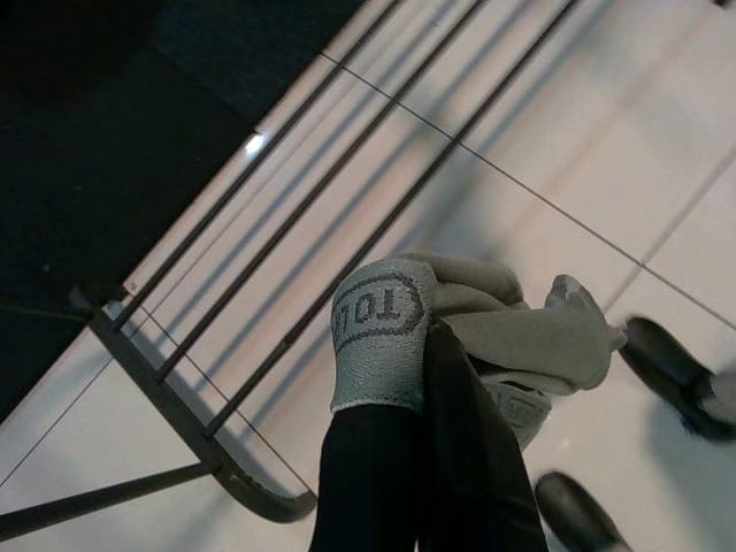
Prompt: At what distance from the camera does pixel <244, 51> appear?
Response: I'd estimate 82.2 cm.

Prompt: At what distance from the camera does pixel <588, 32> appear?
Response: I'd estimate 70.9 cm.

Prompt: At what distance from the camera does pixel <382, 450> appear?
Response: I'd estimate 7.1 cm.

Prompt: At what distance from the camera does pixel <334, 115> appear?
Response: I'd estimate 77.5 cm.

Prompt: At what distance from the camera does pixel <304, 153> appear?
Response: I'd estimate 77.1 cm.

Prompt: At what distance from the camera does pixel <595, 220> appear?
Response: I'd estimate 64.8 cm.

